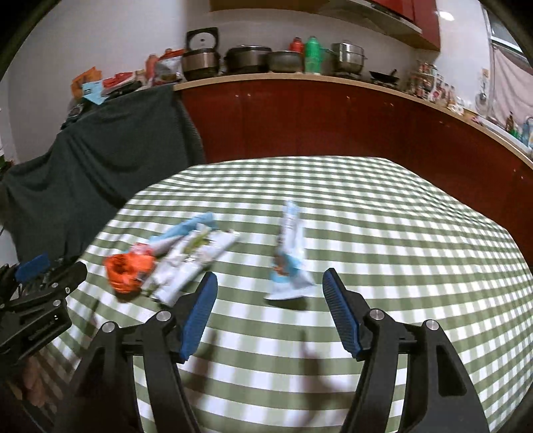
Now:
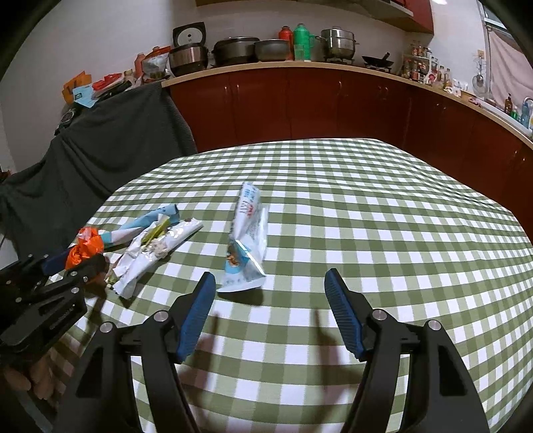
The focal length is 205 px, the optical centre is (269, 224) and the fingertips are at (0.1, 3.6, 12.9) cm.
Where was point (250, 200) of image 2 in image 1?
[294, 217]
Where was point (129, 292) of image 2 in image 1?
[173, 300]
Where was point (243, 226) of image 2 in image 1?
[291, 241]
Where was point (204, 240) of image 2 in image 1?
[244, 251]
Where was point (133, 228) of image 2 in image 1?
[173, 237]
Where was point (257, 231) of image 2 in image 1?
[298, 245]
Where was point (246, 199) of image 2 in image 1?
[291, 216]
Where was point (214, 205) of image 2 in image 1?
[250, 217]
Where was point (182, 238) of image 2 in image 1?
[223, 249]
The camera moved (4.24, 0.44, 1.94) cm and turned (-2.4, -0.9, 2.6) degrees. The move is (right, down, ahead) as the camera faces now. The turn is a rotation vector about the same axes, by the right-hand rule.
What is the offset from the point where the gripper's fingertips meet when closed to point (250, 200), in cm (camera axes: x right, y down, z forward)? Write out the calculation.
Same point in image 1: (294, 217)
Lens distortion: small
With the camera's turn undone = (294, 217) rotated by (2.4, 0.9, -2.6) degrees = (297, 207)
Parallax in x = 297 - 250 = 47 px
Pixels from centre = 297 - 269 = 28 px
Depth = (focal length * move right - pixels from centre * move ahead) / parallax = (205 * 4.24 - 28 * 1.94) / 47 = (869.2 - 54.32) / 47 = 814.88 / 47 = 17.3 cm
Right of the camera = (x - centre x) * depth / focal length = (250 - 269) * 17.3 / 205 = -1.6 cm
Down from the camera = (y - centre y) * depth / focal length = (200 - 224) * 17.3 / 205 = -2.0 cm
Offset = (right, down, depth) - fingertips = (-1.6, -2.0, 17.3) - (0.1, 3.6, 12.9) = (-1.7, -5.6, 4.4) cm
Between the fingers? no
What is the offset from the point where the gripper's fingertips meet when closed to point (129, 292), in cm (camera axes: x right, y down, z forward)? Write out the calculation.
Same point in image 1: (173, 300)
Lens distortion: too large to triangulate
Depth by eye: about 13.6 cm
Right of the camera: about -11.8 cm
Down from the camera: about 5.7 cm
Offset = (right, down, depth) - fingertips = (-11.8, 5.7, 13.6) - (0.1, 3.6, 12.9) = (-11.9, 2.1, 0.7) cm
Between the fingers? no
